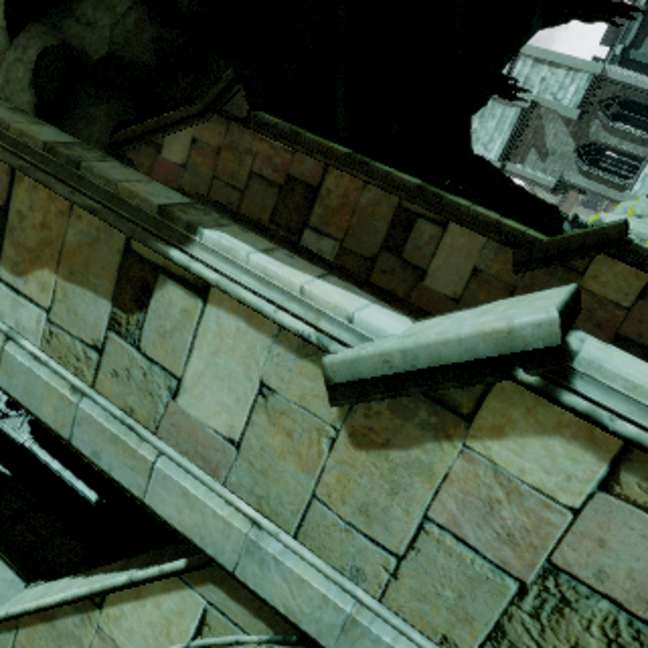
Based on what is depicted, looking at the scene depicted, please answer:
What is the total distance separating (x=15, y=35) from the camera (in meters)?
12.0

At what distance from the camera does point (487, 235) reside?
30.3ft

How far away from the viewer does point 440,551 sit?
4075mm

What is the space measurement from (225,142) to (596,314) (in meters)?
6.35

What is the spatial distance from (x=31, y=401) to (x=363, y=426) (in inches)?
121

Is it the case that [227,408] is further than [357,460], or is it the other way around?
[227,408]

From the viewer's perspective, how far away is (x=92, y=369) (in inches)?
202

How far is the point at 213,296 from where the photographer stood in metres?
4.44

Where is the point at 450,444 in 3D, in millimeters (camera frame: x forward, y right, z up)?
(3897, 727, -700)

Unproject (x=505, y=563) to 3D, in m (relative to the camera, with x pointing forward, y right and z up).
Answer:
(3.90, 1.03, -1.39)

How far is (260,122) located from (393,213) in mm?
2797

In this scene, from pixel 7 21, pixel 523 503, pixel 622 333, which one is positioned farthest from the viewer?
pixel 7 21

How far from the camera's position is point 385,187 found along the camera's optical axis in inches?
383

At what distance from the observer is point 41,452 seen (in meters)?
9.98

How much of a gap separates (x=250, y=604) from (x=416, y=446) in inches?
79.1

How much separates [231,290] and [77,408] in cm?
192

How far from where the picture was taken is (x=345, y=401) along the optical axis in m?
4.07

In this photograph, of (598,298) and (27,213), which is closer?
(27,213)

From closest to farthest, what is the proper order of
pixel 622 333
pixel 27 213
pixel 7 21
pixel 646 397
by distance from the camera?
pixel 646 397, pixel 27 213, pixel 622 333, pixel 7 21

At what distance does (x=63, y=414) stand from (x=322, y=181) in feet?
20.3

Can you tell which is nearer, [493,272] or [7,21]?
[493,272]

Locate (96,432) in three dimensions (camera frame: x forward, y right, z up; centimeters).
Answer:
(515, -186, -88)

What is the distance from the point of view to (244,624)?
5.01 metres
